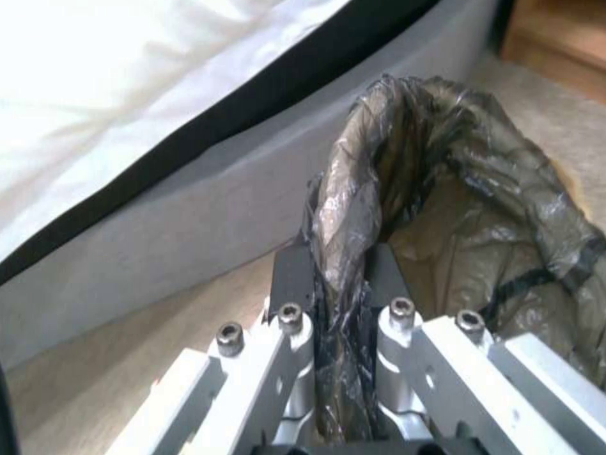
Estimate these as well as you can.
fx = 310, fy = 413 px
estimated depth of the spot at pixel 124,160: 0.354 meters.
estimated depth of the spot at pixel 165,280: 0.561 meters.
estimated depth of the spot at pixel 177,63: 0.330 meters.
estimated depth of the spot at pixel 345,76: 0.521 meters.
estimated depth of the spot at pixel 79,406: 0.523 meters.
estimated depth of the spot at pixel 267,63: 0.390 meters.
